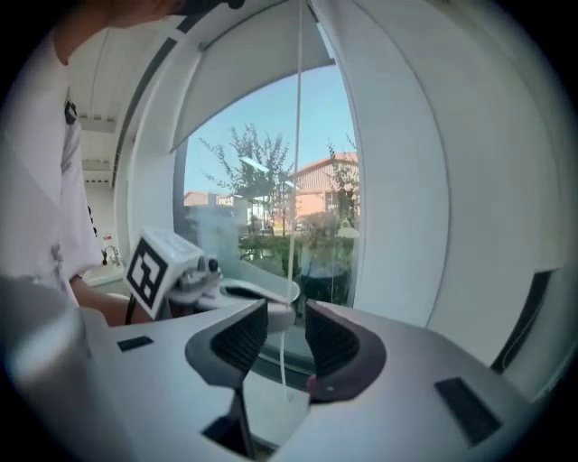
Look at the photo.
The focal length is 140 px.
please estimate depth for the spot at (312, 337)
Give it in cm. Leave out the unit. 8.5
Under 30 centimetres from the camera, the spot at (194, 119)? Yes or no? no
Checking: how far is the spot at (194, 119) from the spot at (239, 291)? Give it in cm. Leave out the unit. 65.4
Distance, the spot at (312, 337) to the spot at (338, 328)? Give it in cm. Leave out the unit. 3.4
